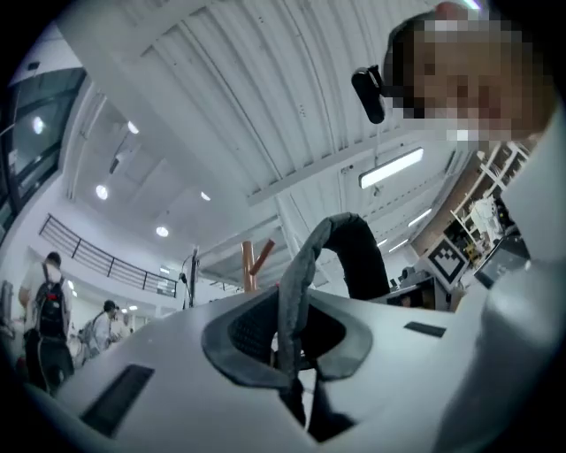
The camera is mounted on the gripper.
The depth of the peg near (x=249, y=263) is 0.30 m.
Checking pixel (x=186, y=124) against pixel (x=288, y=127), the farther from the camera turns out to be pixel (x=288, y=127).
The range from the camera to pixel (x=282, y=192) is 1.49 m.
